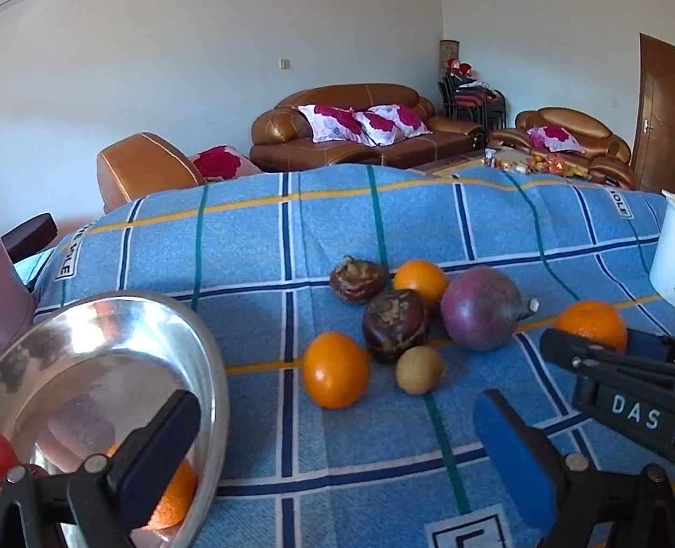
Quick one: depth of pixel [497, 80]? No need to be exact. Roughly 327 cm.
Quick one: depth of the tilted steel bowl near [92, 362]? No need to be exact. Roughly 19 cm.
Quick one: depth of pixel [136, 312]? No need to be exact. Roughly 20 cm.
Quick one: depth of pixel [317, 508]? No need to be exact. Roughly 12 cm.
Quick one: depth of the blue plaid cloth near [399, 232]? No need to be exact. Roughly 27 cm.
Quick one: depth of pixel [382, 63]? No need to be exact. Roughly 301 cm.
